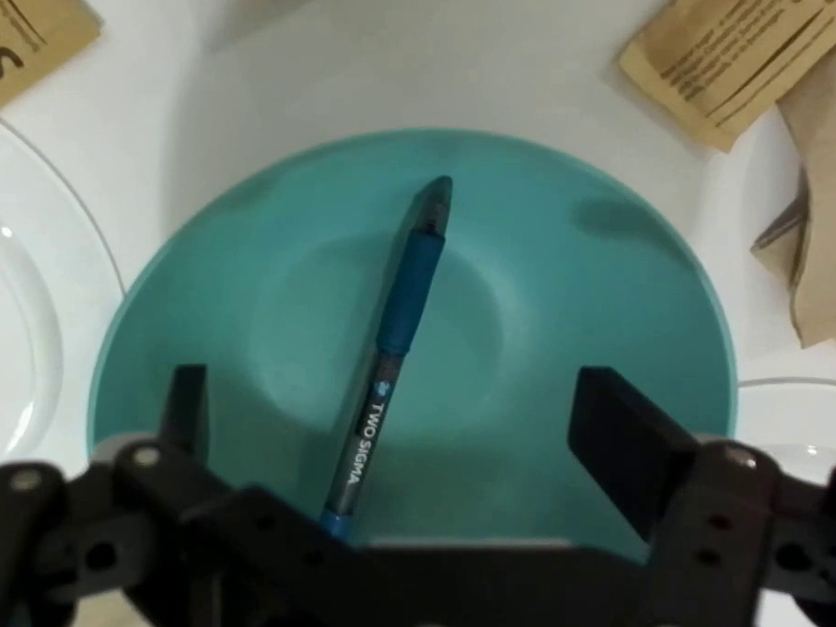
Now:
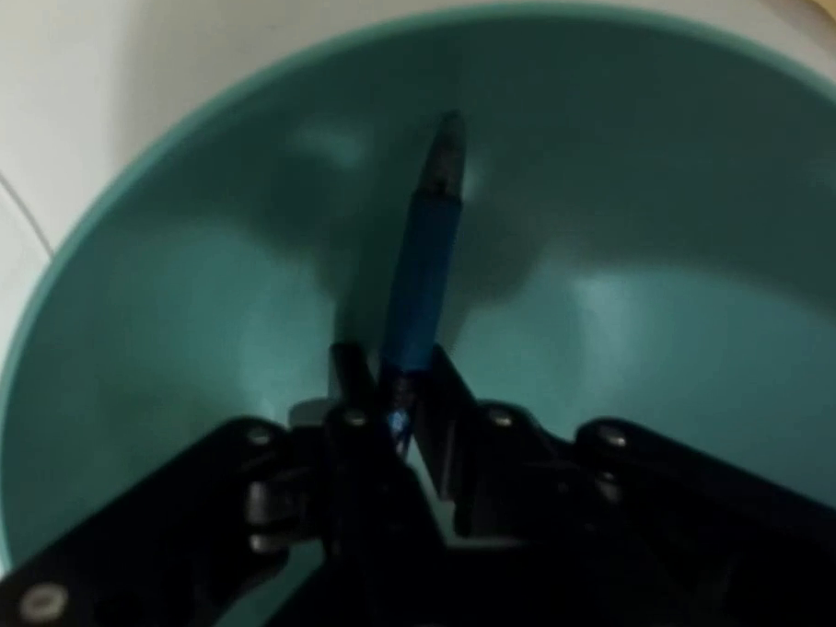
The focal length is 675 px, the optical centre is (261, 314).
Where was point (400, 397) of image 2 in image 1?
moved
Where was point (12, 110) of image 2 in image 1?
[89, 146]
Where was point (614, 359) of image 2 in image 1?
[523, 346]
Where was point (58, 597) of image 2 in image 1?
on the gripper
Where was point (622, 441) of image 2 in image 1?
on the gripper
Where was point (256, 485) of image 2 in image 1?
on the gripper
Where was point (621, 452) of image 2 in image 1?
on the gripper
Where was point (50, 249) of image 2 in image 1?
[110, 250]
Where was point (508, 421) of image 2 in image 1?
on the gripper
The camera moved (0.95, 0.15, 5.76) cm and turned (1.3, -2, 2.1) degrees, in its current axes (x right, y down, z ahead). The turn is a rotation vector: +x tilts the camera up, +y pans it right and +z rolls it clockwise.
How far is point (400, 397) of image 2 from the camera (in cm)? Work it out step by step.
Match in image 1: it moved, so can't triangulate
Depth by eye ~ 15.1 cm
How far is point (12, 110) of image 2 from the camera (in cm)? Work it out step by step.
Match in image 1: (89, 146)
Lens distortion: small
With the camera's turn undone = (89, 146) rotated by (-1.3, 2, -2.1) degrees = (109, 169)
Disparity in x = 109 - 12 = 97 px
Pixels from centre = 109 - 261 = -152 px
Depth = (focal length * move right - pixels from centre * move ahead) / disparity = (675 * 0.95 - (-152) * 5.76) / 97 = (641.25 - (-875.52)) / 97 = 1516.77 / 97 = 15.6 cm
